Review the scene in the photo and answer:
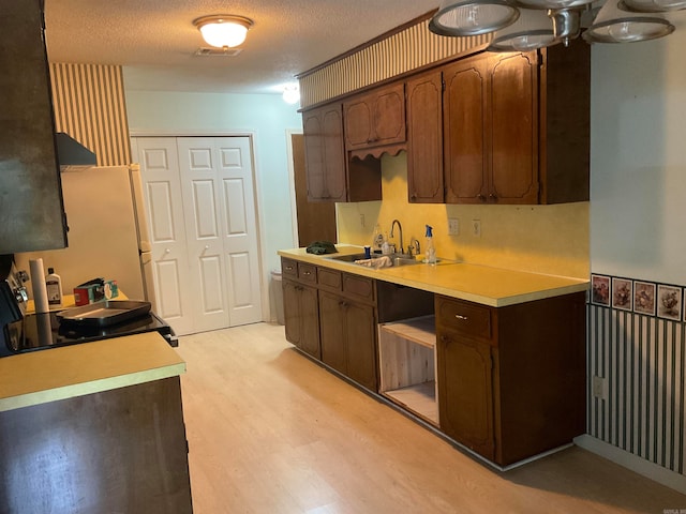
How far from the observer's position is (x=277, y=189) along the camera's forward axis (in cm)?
586

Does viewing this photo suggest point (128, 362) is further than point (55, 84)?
No

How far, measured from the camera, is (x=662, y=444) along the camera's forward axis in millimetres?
2529

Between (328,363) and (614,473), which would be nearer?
(614,473)

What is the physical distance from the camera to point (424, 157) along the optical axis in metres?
3.42

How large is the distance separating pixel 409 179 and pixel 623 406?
5.94 feet

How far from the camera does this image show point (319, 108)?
14.9ft

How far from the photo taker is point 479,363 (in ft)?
8.80

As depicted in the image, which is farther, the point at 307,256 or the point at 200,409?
the point at 307,256

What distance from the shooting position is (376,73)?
12.6 ft

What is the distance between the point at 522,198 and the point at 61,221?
2103 millimetres

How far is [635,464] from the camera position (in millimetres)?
2654

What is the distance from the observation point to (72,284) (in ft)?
11.7

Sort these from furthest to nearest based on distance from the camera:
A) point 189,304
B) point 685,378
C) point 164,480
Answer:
point 189,304 > point 685,378 > point 164,480

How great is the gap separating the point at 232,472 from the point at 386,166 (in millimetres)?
2525

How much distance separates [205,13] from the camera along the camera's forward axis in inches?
118

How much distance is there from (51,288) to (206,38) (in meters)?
1.75

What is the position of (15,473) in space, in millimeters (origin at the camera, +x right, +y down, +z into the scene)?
(-1060, 703, 1754)

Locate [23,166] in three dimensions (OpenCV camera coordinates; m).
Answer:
(-1.12, -0.32, 1.89)

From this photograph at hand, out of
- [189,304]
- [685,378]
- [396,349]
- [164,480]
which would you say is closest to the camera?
[164,480]

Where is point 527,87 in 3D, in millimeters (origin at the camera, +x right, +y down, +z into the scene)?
(905, -831, 2650)

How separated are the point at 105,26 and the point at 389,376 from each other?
2728 millimetres

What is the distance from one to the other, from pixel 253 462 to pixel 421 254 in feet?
5.99
